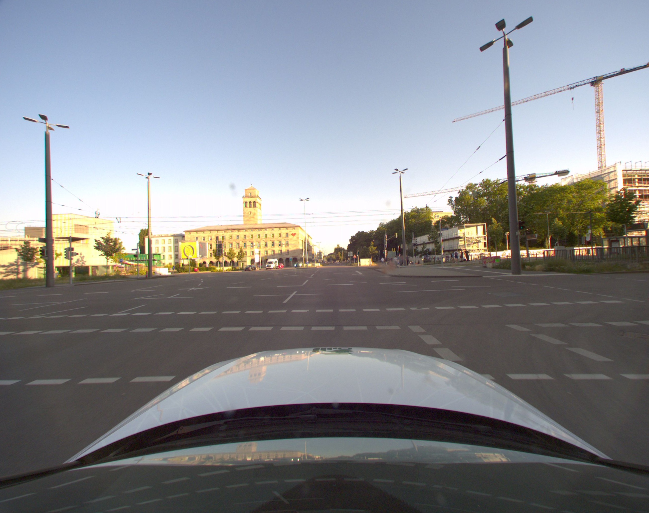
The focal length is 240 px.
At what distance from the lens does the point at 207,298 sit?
9.99 meters

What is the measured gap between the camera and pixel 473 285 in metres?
11.1

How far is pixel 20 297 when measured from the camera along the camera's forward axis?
14.2 meters

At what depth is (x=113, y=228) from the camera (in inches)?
2367

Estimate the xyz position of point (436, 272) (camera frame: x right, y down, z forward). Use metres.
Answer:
(7.72, 1.21, 17.41)

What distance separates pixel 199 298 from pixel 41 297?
11.7 metres

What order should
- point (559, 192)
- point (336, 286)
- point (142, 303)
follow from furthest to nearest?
point (559, 192)
point (336, 286)
point (142, 303)

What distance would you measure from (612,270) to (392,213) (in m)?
19.4

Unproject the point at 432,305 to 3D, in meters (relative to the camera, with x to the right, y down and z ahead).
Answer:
(3.12, 1.49, 7.33)

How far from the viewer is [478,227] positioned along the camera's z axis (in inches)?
2280

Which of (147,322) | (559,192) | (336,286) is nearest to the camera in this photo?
(147,322)

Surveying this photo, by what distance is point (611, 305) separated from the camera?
255 inches

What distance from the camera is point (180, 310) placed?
784cm

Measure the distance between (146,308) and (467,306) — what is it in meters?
10.4

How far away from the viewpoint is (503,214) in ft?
70.9

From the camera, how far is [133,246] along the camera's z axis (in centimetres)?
3173

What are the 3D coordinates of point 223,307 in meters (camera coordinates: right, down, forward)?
(-3.49, 1.73, 8.06)

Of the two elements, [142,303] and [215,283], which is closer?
[142,303]

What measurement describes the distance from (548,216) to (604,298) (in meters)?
66.8

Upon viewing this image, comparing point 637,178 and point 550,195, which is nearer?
point 550,195

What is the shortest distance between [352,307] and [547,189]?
7709 cm

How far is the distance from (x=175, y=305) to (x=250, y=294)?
295 cm

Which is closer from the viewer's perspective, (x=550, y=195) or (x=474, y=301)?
(x=474, y=301)
